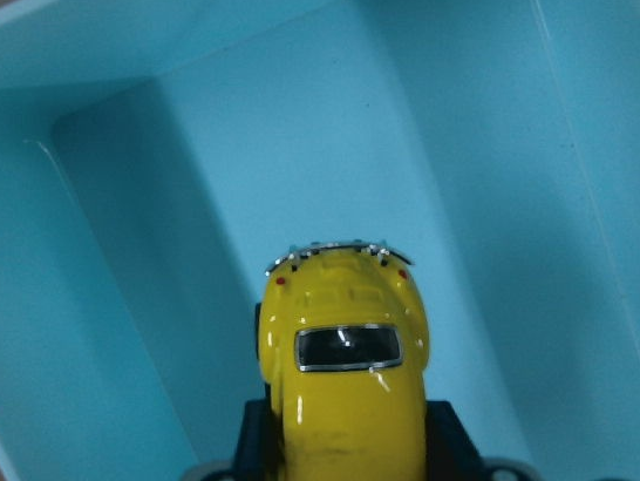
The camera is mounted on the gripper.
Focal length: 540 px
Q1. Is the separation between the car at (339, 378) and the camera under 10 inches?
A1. yes

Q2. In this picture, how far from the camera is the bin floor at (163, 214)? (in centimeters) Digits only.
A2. 25.1

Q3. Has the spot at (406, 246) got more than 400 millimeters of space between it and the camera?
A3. no

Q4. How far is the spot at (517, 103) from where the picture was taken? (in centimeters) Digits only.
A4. 23.8

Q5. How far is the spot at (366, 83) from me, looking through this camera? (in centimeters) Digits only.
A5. 23.8

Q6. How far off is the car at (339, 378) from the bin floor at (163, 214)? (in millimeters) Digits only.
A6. 150

